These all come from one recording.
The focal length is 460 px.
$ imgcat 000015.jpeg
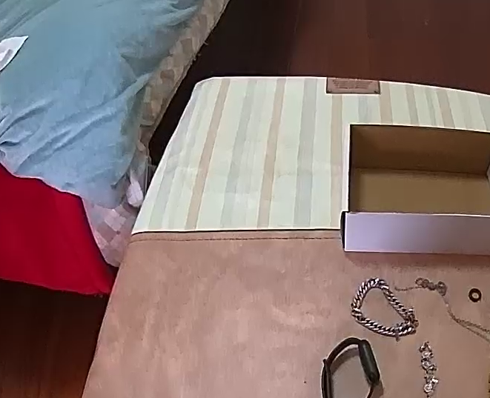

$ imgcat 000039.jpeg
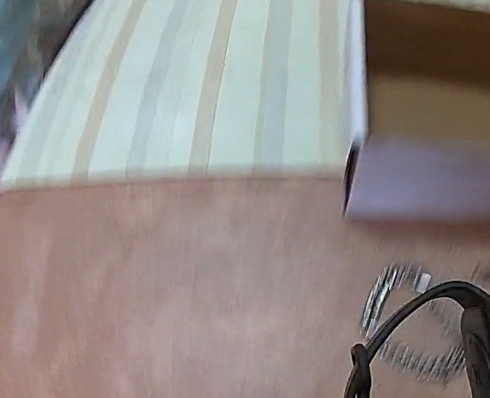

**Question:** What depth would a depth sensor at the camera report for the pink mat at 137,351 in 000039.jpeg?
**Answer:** Approximately 244 millimetres.

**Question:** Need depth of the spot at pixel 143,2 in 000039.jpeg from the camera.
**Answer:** Approximately 395 millimetres.

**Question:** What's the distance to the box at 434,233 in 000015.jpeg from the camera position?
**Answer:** Approximately 409 millimetres.

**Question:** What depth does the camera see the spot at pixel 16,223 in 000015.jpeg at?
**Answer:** Approximately 679 millimetres.

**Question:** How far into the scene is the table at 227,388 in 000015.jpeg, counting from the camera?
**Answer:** Approximately 392 millimetres.

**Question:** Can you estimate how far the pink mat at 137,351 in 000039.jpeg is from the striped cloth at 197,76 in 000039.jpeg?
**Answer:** Approximately 201 millimetres.

